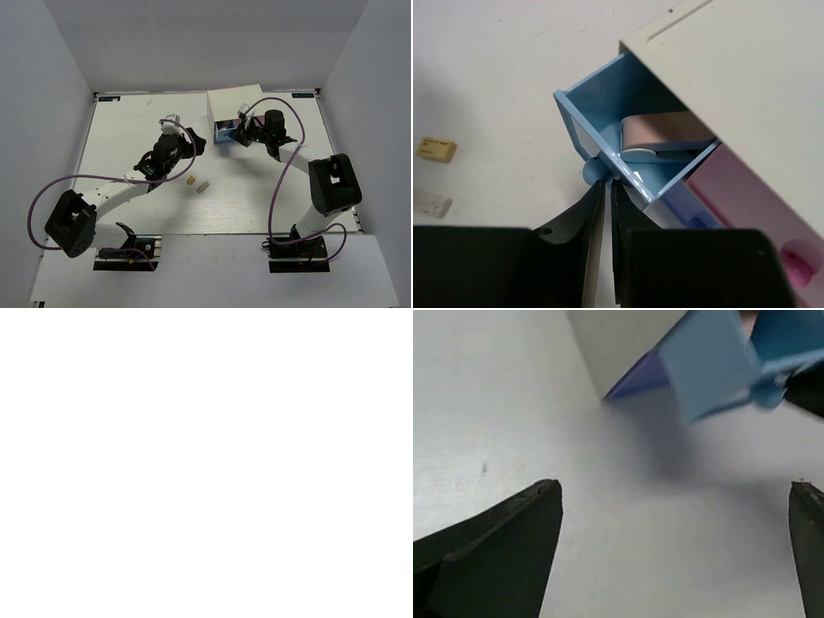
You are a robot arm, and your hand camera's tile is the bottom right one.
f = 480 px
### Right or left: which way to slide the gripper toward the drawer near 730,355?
right

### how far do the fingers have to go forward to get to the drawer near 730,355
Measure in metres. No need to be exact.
around 0.10 metres

